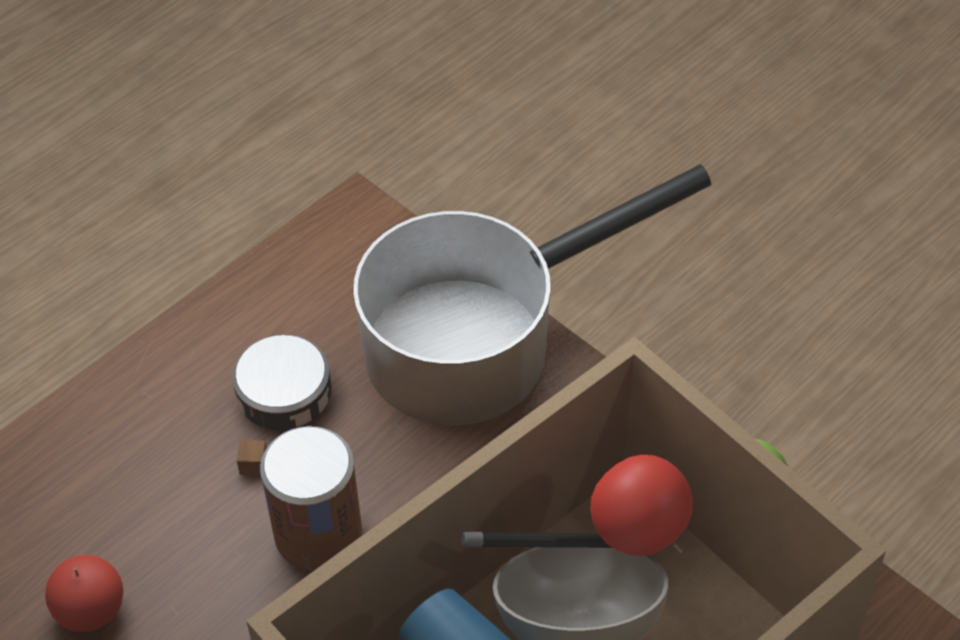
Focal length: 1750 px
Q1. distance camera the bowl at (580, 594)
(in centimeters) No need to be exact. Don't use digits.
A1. One hundred thirty-six centimetres.

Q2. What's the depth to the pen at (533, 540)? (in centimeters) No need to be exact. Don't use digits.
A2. One hundred thirty-two centimetres.

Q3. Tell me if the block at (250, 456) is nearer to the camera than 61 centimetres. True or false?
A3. False.

